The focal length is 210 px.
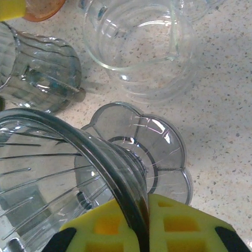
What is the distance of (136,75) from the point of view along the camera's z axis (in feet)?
0.84

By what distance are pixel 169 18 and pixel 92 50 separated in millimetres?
109

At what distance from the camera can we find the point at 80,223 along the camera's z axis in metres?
0.07

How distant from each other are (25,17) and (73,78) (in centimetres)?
15.8

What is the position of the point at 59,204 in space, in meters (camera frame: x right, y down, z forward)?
(-0.045, 0.054, 0.143)

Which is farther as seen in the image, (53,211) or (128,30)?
(128,30)

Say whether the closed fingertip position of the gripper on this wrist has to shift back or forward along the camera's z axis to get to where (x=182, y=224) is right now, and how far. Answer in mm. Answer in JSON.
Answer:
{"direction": "back", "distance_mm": 23}

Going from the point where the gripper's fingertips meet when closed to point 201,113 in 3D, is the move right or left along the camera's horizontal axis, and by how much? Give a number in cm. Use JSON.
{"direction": "right", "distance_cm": 7.6}

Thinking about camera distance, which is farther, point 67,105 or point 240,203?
point 67,105

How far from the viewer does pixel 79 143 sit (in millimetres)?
71

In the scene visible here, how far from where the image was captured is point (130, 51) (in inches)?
10.32

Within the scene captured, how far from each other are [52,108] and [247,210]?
10.07 inches

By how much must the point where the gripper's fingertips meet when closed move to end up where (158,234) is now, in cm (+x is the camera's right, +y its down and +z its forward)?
(0.1, -0.4, -3.5)

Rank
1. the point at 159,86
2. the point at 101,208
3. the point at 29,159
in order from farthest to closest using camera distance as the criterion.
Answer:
the point at 159,86
the point at 29,159
the point at 101,208

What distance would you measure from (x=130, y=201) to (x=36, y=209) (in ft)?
0.32

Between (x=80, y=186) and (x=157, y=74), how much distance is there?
0.16 meters

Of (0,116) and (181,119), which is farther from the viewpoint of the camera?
(181,119)

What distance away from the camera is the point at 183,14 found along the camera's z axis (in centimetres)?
23.8

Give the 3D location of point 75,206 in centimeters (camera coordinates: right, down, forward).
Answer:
(-3.5, 5.6, 14.5)

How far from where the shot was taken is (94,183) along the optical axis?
14.6 centimetres

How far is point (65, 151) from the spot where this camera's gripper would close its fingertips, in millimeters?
70

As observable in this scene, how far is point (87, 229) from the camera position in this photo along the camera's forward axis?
0.06m

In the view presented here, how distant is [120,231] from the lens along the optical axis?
2.43 inches

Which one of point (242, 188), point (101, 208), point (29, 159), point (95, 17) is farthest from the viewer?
point (95, 17)

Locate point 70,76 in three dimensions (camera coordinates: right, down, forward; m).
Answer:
(-0.068, -0.061, 0.258)

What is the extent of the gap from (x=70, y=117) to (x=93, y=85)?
5.6cm

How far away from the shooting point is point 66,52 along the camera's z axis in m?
0.27
